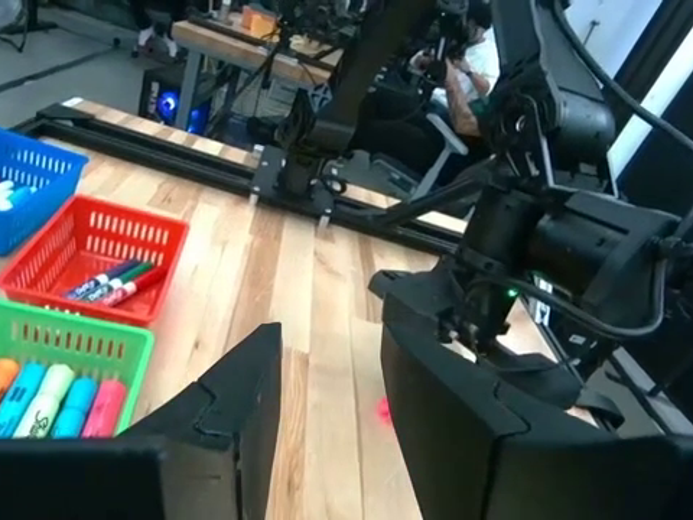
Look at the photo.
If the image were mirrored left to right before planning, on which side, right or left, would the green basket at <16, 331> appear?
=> right
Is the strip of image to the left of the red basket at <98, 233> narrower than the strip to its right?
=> yes
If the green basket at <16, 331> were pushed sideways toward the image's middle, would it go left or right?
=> right
